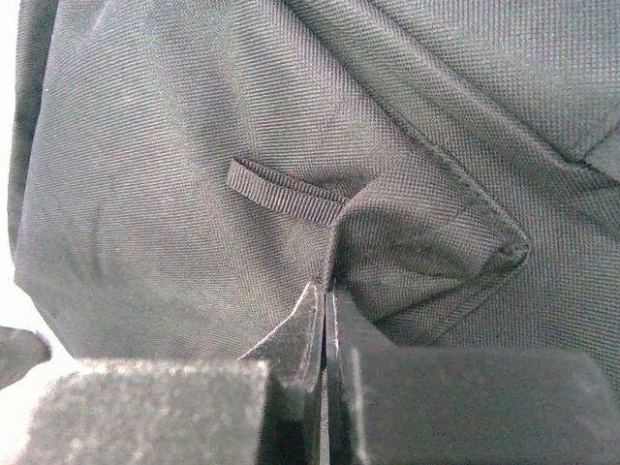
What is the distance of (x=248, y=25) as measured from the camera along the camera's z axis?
139mm

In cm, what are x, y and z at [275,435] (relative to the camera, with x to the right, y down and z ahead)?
(-0.3, 2.0, 4.1)

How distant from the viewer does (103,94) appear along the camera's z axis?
7.08 inches

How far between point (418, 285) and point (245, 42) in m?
0.098

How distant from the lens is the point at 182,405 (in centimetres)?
3.2

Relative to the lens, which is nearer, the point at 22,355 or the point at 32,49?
the point at 22,355

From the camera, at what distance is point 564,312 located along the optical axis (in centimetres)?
10.7

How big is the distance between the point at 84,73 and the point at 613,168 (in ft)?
0.649

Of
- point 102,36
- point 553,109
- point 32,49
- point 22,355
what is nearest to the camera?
point 553,109

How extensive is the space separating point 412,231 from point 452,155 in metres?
0.024

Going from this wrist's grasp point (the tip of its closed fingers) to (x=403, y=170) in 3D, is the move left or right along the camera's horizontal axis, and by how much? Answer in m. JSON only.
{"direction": "right", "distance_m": 0.027}

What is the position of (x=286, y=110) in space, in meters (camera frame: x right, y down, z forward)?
(-0.007, -0.039, 0.136)

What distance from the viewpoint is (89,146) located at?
0.190 m

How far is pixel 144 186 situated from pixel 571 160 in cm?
14.9

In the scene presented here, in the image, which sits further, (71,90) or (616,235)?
(71,90)

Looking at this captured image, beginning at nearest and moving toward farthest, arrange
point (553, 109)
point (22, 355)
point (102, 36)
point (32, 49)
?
point (553, 109) → point (22, 355) → point (102, 36) → point (32, 49)

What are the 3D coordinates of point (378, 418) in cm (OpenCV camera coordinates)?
(0.5, 1.4, 3.1)

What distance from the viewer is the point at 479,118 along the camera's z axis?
4.21 inches

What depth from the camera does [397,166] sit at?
0.398 ft

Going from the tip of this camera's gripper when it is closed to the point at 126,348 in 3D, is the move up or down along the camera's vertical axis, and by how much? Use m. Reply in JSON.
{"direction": "down", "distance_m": 0.041}

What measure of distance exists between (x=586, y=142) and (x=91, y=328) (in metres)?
0.246

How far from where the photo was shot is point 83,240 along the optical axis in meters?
0.206

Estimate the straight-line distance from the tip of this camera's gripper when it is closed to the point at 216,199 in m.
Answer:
0.047

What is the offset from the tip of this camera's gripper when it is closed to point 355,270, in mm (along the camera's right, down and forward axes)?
(14, -7, -14)

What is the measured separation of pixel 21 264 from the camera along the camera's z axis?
0.250 m

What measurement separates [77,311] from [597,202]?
0.249 m

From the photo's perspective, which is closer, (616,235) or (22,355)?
(616,235)
